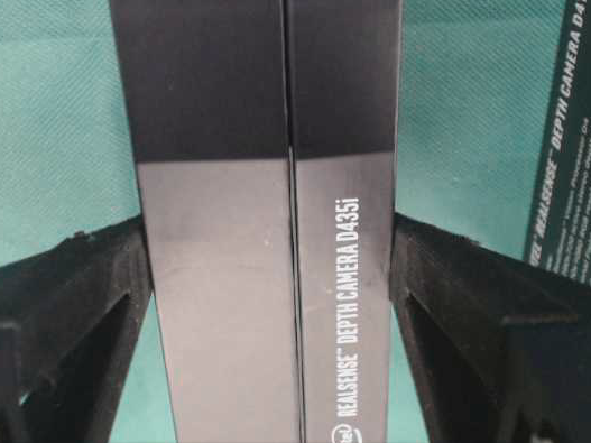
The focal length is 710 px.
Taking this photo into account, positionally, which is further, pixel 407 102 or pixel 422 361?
pixel 407 102

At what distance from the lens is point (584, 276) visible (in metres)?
0.223

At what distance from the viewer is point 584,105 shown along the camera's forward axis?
21.7cm

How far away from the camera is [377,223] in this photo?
0.153m

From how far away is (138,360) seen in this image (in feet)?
0.917

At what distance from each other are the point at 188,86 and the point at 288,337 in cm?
6.3

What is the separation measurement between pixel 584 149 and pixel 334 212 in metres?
0.105

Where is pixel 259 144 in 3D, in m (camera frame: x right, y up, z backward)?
(-0.007, 0.015, -0.142)

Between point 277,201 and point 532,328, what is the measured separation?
65mm

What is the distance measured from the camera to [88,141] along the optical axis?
0.763ft

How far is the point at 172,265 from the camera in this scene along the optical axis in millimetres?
154

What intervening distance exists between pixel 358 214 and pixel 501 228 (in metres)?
0.130

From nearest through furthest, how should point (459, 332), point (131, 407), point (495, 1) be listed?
point (459, 332) → point (495, 1) → point (131, 407)

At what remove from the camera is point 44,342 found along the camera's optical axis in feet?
0.369

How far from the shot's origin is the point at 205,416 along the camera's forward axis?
0.579ft

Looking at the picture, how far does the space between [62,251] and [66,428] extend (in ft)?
0.103

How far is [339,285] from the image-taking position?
16.0 centimetres

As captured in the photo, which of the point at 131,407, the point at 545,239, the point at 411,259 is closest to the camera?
the point at 411,259

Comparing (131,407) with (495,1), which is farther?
(131,407)

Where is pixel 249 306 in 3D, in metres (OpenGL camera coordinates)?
(-0.010, -0.019, -0.161)

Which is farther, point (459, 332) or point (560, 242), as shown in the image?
point (560, 242)

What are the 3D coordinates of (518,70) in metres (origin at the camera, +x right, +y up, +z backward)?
(0.072, 0.049, -0.234)

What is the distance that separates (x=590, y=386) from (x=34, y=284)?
0.267 ft
